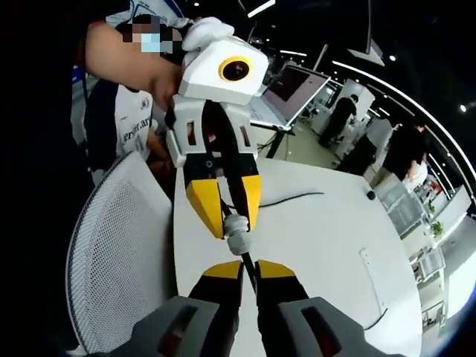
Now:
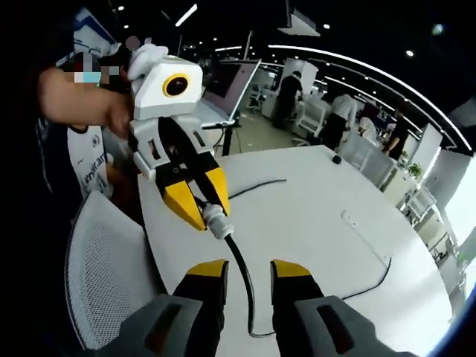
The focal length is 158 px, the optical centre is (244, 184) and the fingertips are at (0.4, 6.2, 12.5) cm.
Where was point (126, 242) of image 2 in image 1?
[151, 214]
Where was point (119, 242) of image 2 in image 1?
[144, 213]
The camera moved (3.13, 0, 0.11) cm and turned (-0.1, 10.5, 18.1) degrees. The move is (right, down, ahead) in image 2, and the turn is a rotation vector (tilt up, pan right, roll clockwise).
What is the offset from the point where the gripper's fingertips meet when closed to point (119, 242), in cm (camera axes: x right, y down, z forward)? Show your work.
Same point in image 1: (144, 213)
Lens distortion: too large to triangulate
Depth ≈ 20.7 cm
Right of the camera ≈ -22.9 cm
Down from the camera ≈ 10.7 cm
From the fingertips = (right, down, depth) - fingertips = (-22.9, 10.7, 20.7) - (0.4, 6.2, 12.5) = (-23.3, 4.5, 8.2) cm
Between the fingers? no
